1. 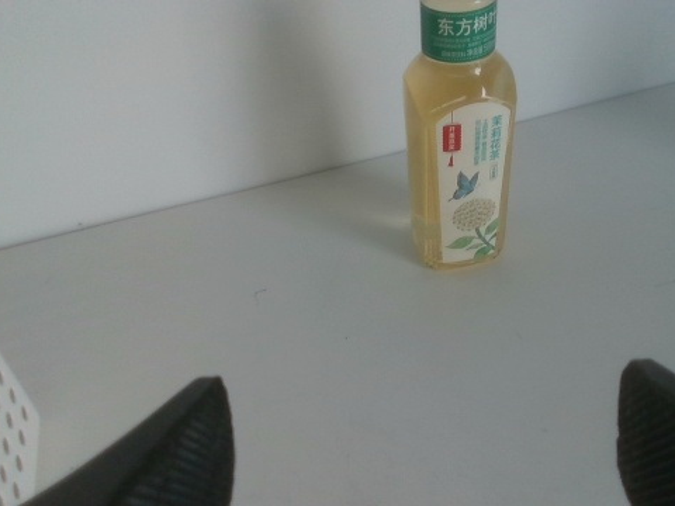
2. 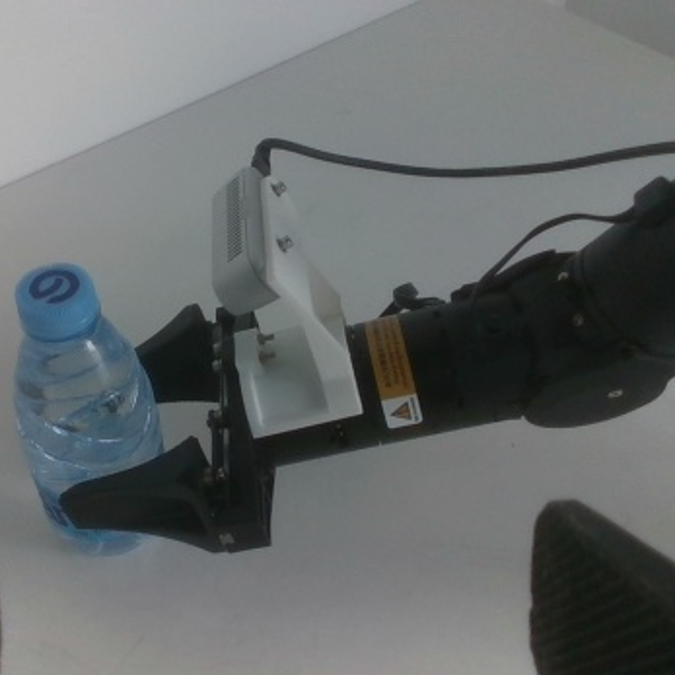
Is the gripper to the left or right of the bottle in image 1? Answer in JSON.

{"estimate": "left"}

